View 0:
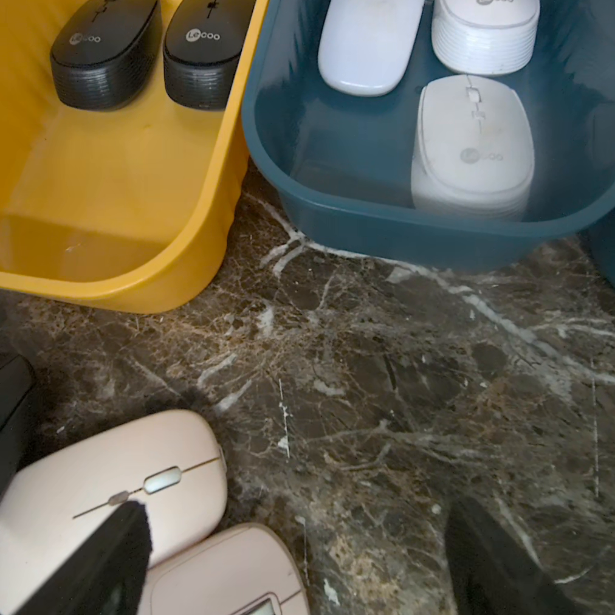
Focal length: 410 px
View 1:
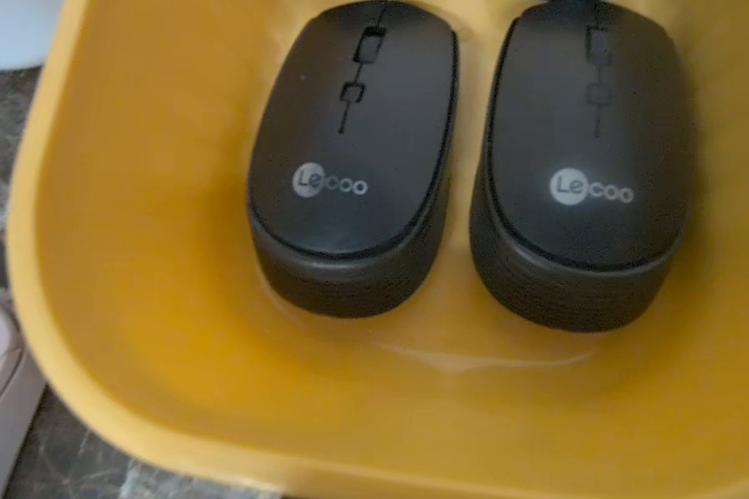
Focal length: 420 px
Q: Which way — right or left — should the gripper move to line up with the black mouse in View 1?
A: right
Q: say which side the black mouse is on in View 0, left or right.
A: left
